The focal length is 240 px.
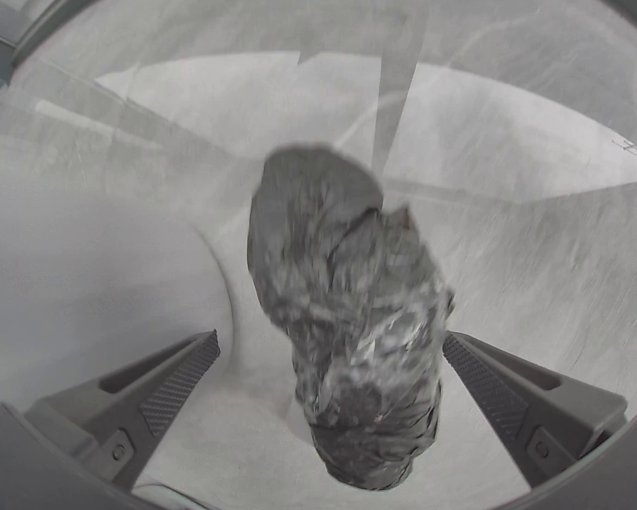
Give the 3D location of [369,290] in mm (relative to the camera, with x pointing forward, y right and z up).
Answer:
(86, 19, -13)

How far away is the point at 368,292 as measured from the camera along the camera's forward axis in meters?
0.086

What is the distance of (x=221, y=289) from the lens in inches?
6.82

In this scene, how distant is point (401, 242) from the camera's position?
0.096m

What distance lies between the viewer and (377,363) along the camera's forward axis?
0.270 feet

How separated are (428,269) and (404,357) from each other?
36mm

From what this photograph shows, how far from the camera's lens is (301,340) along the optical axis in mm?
93

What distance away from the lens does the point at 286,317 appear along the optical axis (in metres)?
0.089

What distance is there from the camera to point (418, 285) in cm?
8.7

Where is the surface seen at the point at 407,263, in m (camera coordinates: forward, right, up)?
(0.091, 0.035, -0.004)

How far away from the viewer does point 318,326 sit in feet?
0.285

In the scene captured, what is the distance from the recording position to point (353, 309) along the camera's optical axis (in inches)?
3.29

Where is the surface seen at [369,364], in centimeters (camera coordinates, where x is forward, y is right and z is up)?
(8.3, 1.8, -4.0)
